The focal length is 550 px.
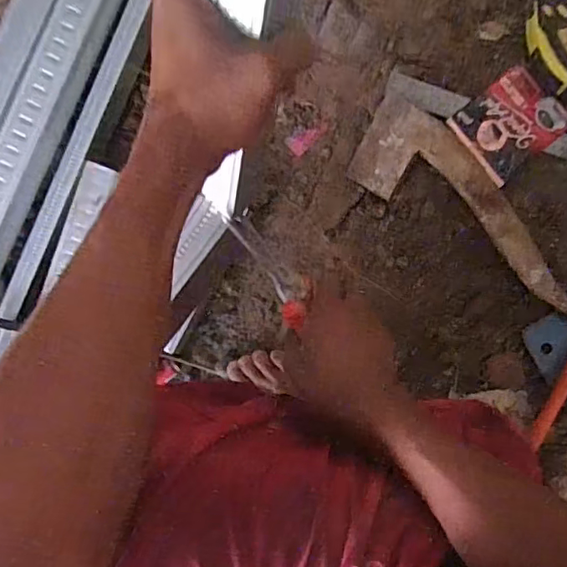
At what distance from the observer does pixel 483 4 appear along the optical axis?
622 mm

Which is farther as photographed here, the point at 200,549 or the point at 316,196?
the point at 316,196

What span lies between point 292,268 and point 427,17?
0.30 metres

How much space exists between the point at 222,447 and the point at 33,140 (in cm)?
40.4

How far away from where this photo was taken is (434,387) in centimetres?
60.1

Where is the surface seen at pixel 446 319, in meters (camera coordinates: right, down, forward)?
(0.184, 0.041, 0.605)

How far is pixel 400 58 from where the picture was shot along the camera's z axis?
2.053 feet

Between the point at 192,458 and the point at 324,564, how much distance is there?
10.3cm

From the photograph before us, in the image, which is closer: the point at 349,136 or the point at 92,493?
the point at 92,493

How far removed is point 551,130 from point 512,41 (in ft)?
0.34

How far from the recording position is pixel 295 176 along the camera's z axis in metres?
0.65

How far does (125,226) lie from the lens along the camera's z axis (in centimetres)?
30.2

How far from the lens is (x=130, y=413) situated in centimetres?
28.6

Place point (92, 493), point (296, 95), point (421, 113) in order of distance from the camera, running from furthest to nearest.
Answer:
point (296, 95) > point (421, 113) > point (92, 493)

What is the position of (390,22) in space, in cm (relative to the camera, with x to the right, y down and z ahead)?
(11.8, -27.0, 63.5)

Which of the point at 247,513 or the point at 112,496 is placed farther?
the point at 247,513

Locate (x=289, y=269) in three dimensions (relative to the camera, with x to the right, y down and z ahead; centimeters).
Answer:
(1.0, -1.1, 64.2)

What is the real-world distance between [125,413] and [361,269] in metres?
0.39

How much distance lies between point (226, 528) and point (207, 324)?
36.3 cm

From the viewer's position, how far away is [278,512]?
32.5 centimetres

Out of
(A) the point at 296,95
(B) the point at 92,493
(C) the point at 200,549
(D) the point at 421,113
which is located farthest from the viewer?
(A) the point at 296,95

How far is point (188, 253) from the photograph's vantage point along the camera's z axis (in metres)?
0.44

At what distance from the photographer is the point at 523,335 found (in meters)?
0.57
